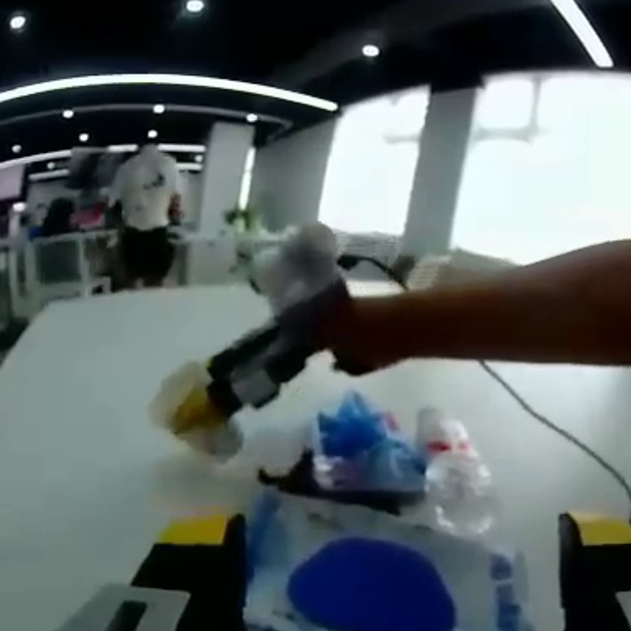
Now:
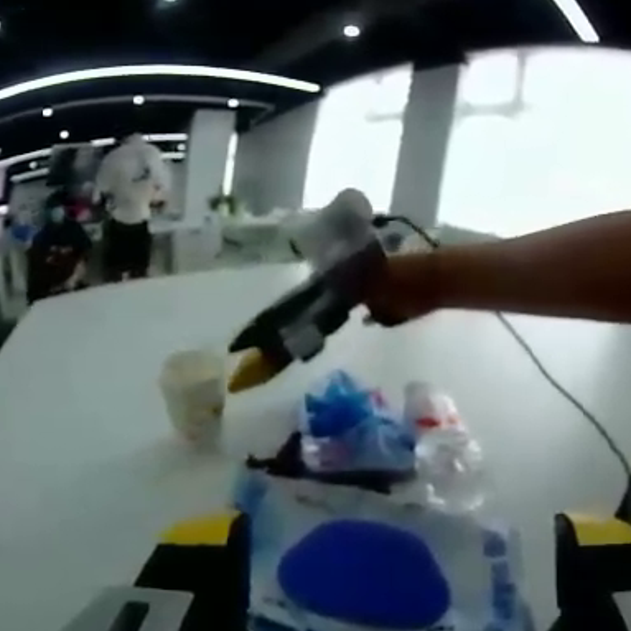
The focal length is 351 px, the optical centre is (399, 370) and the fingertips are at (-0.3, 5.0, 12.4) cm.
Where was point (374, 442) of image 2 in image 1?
[386, 464]
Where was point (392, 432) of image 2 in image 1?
[404, 455]
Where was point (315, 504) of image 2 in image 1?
[326, 522]
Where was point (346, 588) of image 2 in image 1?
[355, 605]
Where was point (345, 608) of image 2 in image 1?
[352, 623]
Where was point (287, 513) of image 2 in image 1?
[298, 529]
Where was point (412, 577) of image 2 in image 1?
[419, 595]
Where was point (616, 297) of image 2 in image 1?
[608, 331]
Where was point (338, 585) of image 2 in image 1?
[347, 601]
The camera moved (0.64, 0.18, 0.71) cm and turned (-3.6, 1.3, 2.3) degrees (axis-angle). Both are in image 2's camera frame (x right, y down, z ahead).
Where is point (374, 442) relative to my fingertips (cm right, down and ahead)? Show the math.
In image 1: (386, 464)
Lens distortion: small
With the camera's turn undone = (386, 464) rotated by (3.6, -1.3, -2.3) degrees = (382, 441)
Shift in x = 382 − 374 = 8 px, too small to triangulate
Depth by eye ≈ 29.3 cm
Right of the camera = (x − centre x) × depth / focal length = (374 − 399) × 29.3 / 351 = -2.1 cm
Down from the camera = (y − centre y) × depth / focal length = (442 − 370) × 29.3 / 351 = 6.0 cm
From the fingertips = (right, down, depth) − fingertips = (-2.1, 6.0, 29.3) − (-0.3, 5.0, 12.4) = (-1.8, 1.0, 16.9) cm
Between the fingers? no
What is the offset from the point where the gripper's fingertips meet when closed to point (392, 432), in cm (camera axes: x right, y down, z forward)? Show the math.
In image 1: (404, 455)
Lens distortion: small
With the camera's turn undone = (404, 455) rotated by (3.6, -1.3, -2.3) degrees = (399, 432)
Shift in x = 399 − 392 = 7 px, too small to triangulate
Depth by eye ≈ 32.0 cm
Right of the camera = (x − centre x) × depth / focal length = (392 − 399) × 32.0 / 351 = -0.6 cm
Down from the camera = (y − centre y) × depth / focal length = (432 − 370) × 32.0 / 351 = 5.7 cm
From the fingertips = (right, down, depth) − fingertips = (-0.6, 5.7, 32.0) − (-0.3, 5.0, 12.4) = (-0.3, 0.7, 19.6) cm
Between the fingers? no
